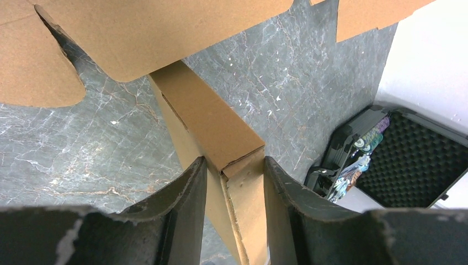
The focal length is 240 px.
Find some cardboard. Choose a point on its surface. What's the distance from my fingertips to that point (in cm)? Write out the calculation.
Where the fingertips would meet: pixel (234, 163), depth: about 14.9 cm
Cardboard: pixel (41, 83), depth: about 14.0 cm
Ahead = object depth - fingertip depth = 14.0 - 14.9 = -0.9 cm
Right of the fingertips: about -11.4 cm
Down from the fingertips: about -4.8 cm
Straight-line distance = sqrt(ahead^2 + right^2 + down^2) = sqrt((-0.9)^2 + (-11.4)^2 + (-4.8)^2) = 12.4 cm
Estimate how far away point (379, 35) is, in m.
0.468
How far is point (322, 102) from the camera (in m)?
0.460
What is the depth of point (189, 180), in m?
0.105
